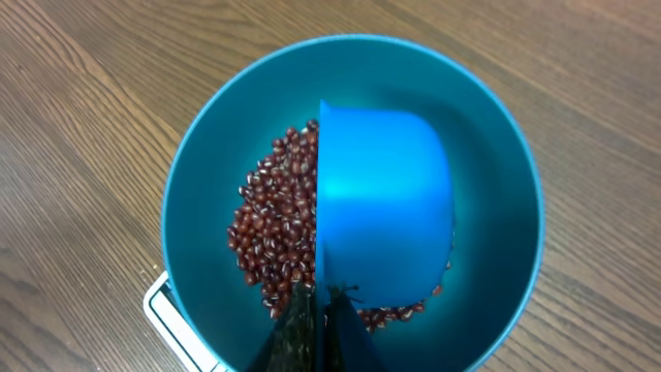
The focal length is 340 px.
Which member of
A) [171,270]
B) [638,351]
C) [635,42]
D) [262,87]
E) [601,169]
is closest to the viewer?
[171,270]

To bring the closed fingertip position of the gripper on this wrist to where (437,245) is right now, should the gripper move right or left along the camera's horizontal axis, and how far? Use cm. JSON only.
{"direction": "right", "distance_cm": 3.6}

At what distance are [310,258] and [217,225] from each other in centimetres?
5.5

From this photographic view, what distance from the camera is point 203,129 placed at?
6.72 inches

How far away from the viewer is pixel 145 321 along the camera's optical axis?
0.25m

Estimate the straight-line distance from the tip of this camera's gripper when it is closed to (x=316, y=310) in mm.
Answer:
18

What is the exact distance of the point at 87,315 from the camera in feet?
0.83

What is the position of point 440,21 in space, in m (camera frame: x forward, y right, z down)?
(0.280, 0.095, -0.137)

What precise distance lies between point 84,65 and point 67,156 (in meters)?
0.09

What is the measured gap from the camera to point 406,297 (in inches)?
4.59

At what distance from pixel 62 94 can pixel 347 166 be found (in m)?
0.34

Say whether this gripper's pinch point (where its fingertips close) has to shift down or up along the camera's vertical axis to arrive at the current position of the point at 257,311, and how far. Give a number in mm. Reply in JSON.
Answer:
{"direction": "down", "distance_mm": 33}

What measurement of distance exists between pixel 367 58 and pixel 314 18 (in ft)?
0.50

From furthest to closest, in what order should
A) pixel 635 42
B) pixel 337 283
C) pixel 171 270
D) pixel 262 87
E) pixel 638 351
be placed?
pixel 635 42
pixel 638 351
pixel 262 87
pixel 171 270
pixel 337 283

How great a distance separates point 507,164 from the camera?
0.15 meters

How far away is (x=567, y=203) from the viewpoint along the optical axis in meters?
0.23

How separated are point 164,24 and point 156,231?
7.83 inches

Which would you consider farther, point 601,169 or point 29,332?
point 29,332

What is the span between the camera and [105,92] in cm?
30.6

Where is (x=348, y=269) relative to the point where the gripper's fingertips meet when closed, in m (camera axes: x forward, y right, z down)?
(0.012, 0.007, -0.008)

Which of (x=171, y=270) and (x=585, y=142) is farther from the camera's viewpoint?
(x=585, y=142)

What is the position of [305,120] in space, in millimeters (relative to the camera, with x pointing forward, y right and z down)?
(213, -14, -40)

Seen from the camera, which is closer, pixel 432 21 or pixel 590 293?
pixel 590 293

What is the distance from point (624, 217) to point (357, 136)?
0.22 meters

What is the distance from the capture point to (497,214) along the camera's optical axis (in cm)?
16.3

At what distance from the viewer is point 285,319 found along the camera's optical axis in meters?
0.07

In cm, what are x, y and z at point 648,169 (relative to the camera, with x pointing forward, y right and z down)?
(22.9, 22.1, -1.0)
